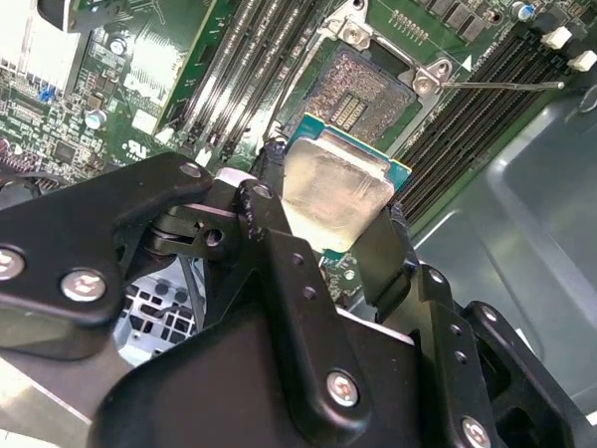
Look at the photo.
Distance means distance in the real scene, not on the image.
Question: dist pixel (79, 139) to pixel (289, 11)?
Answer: 5.7 in

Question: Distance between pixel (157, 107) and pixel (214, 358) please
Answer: 7.6 in

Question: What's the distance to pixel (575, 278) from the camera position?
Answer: 6.4 in

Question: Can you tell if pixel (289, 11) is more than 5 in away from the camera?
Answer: yes

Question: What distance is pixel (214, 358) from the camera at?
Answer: 2.5 in

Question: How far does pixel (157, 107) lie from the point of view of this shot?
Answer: 8.7 in

